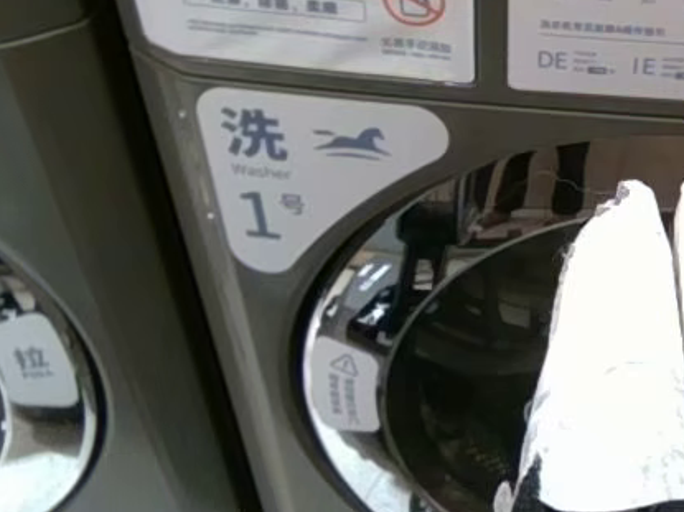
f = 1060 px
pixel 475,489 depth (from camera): 86.7 centimeters
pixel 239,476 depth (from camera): 103.7 centimeters
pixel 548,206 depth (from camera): 65.3 centimeters
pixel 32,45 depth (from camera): 68.4 centimeters
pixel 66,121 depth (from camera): 72.3 centimeters
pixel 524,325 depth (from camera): 73.7 centimeters
